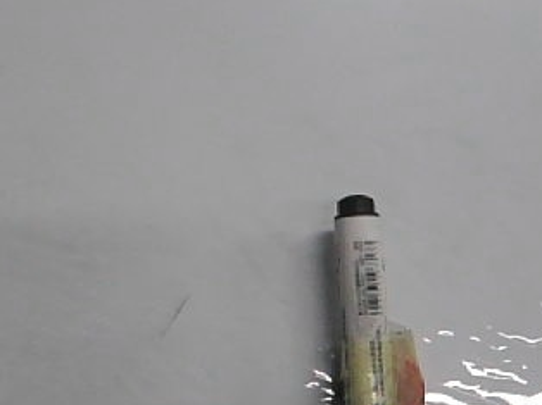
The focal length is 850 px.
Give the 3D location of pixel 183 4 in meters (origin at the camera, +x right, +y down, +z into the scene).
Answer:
(-0.032, -0.073, 0.323)

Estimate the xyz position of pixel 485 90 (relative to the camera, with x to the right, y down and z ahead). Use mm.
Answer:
(81, -42, 320)

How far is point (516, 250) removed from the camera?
1.020ft

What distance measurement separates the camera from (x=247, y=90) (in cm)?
31.8

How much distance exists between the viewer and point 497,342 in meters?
0.305

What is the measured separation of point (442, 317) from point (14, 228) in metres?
0.157

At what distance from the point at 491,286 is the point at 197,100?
12.8cm

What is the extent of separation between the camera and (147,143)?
12.39 inches

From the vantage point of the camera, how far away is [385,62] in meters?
0.321

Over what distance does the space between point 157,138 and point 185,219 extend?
0.031 metres

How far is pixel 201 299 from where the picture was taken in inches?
12.07

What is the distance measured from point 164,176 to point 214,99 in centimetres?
3.4

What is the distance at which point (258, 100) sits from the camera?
0.318 m

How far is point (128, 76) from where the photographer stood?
31.8 centimetres

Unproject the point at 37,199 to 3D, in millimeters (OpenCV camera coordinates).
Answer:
(-83, -1, 311)

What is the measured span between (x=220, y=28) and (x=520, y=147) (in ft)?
0.395

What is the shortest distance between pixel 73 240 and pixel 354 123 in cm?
11.1

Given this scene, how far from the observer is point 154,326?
305 millimetres
